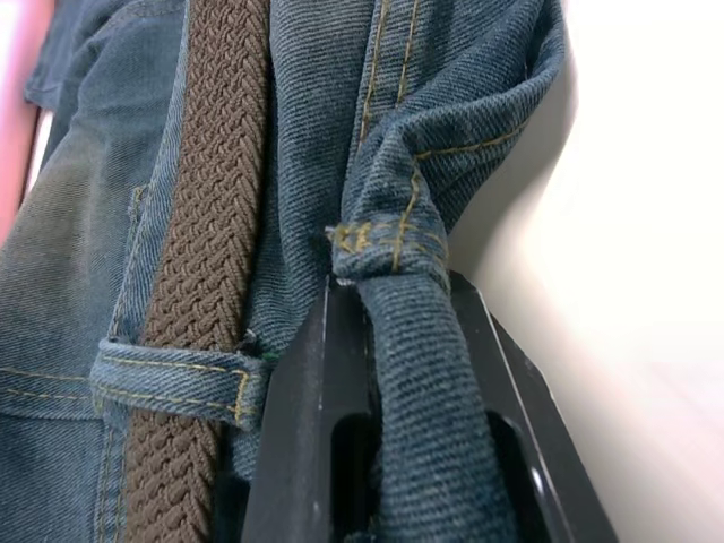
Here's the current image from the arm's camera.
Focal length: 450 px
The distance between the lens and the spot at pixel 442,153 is 0.082 m.
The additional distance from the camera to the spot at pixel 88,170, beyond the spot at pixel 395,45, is 0.057 m.
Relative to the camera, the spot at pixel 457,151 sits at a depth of 0.083 m.
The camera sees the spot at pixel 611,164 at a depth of 0.086 m.
